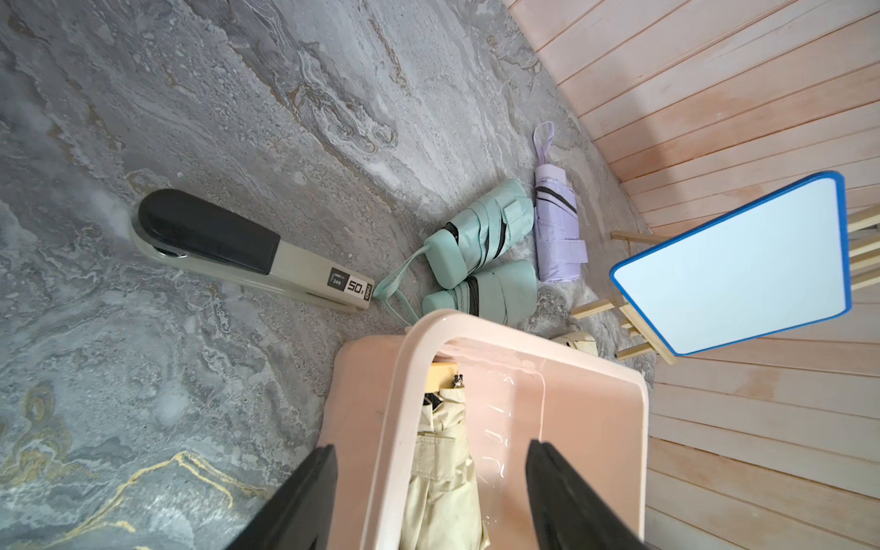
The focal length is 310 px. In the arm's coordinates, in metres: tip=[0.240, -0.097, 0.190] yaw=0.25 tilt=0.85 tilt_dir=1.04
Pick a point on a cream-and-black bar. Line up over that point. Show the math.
Cream-and-black bar: at (188, 233)
Where the gripper would land: (285, 371)
Offset right in the picture: about -0.063 m
Offset up in the picture: about 0.080 m
Picture right, in the arm's axes = (cos(yaw), sin(yaw)) = (cos(0.25), sin(0.25)) = (0.969, 0.247)
Picture up, in the arm's axes = (-sin(yaw), cos(yaw)) = (-0.247, 0.969)
Move = offset right * picture right + offset up * picture up = -0.063 * (0.969, 0.247) + 0.080 * (-0.247, 0.969) = (-0.081, 0.062) m
Target = tip + move = (0.240, -0.097) + (-0.081, 0.062) = (0.159, -0.035) m
Distance to move = sqrt((-0.081)^2 + 0.062^2) = 0.102 m
Already lined up (within 0.02 m)? 0.102 >= 0.02, so no
